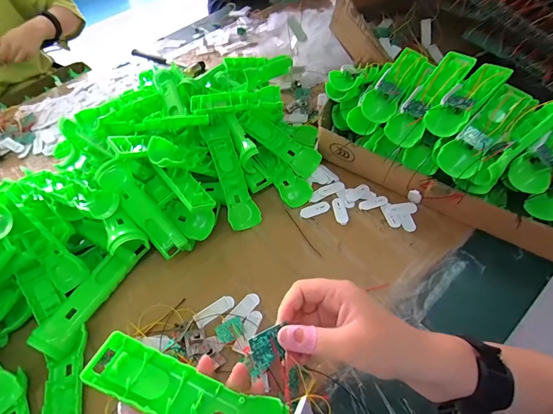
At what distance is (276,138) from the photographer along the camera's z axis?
22.30 inches

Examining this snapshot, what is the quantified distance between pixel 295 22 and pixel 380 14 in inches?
7.50

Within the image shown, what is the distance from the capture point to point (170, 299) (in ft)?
1.547

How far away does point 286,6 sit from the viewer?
2.968 ft

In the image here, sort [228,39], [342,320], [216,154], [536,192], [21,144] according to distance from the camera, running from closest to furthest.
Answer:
[342,320], [536,192], [216,154], [21,144], [228,39]

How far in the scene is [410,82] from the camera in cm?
49.9

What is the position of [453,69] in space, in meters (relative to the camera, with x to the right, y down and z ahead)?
(0.255, -0.199, 0.466)

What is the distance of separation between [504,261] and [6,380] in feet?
2.233

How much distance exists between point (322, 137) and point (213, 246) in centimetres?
25.7

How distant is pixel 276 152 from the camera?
1.847 ft

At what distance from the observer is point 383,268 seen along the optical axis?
0.463m

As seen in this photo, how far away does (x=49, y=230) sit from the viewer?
0.463 metres

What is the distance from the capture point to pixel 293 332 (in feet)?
0.809

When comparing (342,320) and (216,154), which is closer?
(342,320)

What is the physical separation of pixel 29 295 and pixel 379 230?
51.0cm

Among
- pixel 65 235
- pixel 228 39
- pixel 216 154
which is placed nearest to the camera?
pixel 65 235

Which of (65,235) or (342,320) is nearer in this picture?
(342,320)

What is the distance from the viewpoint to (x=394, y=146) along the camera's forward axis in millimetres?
478

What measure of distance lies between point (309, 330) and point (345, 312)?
0.031 meters

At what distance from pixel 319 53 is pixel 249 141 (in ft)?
1.242

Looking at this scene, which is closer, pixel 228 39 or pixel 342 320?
pixel 342 320

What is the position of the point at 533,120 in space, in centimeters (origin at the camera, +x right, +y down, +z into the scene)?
(36.3, -12.3, 45.8)

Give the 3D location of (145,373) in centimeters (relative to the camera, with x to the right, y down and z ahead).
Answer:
(-10.8, 13.8, 26.4)
